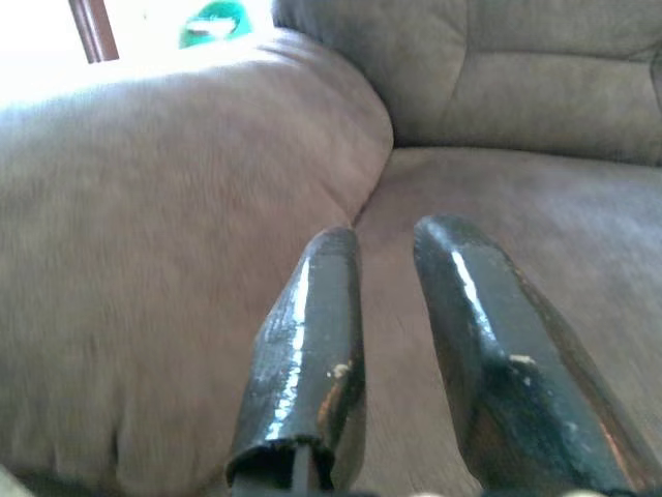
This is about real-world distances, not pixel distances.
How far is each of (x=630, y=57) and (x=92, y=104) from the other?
1.946ft

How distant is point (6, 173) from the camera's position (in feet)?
0.622

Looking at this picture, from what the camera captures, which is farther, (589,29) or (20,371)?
(589,29)

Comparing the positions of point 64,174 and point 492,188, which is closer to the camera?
point 64,174

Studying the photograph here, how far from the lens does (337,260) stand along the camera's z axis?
0.076 meters

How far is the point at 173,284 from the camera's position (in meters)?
0.192

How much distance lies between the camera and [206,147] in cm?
25.9

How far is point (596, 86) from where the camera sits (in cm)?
51.6

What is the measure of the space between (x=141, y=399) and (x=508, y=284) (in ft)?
0.531

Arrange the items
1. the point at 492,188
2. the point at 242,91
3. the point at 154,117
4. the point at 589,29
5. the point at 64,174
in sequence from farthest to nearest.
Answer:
1. the point at 589,29
2. the point at 492,188
3. the point at 242,91
4. the point at 154,117
5. the point at 64,174

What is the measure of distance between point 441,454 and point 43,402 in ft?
0.624

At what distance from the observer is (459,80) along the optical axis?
0.541 m

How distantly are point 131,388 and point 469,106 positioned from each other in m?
0.519

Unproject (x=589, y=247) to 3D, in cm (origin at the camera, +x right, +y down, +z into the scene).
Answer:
(20.7, 0.6, 33.0)

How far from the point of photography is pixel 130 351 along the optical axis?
0.563 ft

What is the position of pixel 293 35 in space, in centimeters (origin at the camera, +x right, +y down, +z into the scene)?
(-5.1, -28.2, 56.8)

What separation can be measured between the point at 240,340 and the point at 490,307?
6.65 inches

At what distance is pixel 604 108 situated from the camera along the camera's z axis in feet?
1.701

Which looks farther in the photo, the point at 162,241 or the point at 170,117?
the point at 170,117

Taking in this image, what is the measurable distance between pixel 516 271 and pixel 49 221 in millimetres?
190

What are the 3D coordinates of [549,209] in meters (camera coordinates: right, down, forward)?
(0.204, -0.029, 0.383)

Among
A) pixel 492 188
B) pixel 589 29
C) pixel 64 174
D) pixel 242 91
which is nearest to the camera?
pixel 64 174

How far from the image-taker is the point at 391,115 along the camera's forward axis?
574 millimetres
